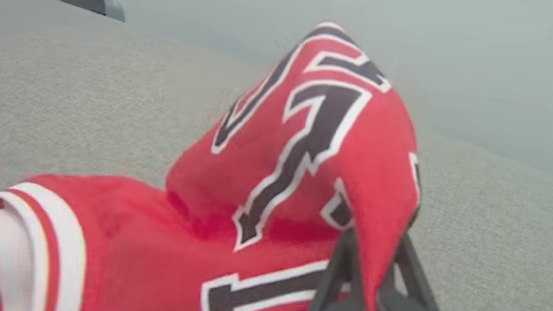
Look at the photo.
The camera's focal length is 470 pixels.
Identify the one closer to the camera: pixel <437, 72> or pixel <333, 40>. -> pixel <333, 40>
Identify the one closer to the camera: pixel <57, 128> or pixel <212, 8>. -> pixel <57, 128>
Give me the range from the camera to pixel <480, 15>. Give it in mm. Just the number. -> 611
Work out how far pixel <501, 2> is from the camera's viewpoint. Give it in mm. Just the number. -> 590
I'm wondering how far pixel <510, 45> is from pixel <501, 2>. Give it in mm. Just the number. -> 57
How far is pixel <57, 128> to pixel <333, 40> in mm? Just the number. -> 284
